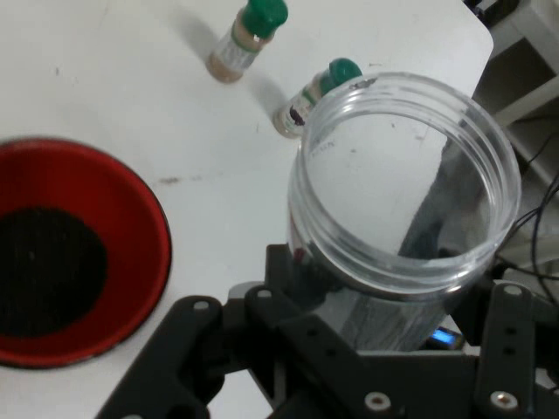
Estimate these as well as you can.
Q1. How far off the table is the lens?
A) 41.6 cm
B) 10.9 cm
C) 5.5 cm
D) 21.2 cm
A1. A)

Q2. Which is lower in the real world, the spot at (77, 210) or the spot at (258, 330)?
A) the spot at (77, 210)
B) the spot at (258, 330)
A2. A)

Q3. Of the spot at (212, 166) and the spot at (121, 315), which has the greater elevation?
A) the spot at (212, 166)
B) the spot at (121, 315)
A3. B)

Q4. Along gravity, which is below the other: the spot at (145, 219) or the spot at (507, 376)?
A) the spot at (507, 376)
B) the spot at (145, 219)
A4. B)

